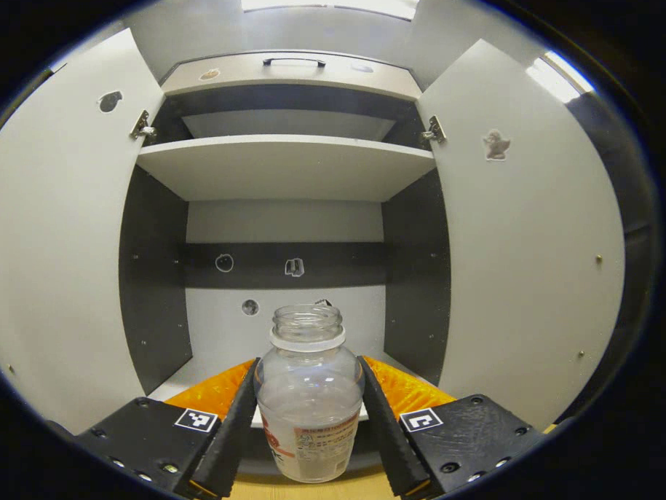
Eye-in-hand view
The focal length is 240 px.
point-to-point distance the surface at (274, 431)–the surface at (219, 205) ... 51 cm
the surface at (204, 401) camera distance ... 8 cm
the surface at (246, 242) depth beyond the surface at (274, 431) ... 40 cm
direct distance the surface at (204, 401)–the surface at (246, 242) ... 44 cm
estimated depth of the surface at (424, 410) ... 7 cm
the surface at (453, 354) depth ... 28 cm
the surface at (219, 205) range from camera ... 48 cm
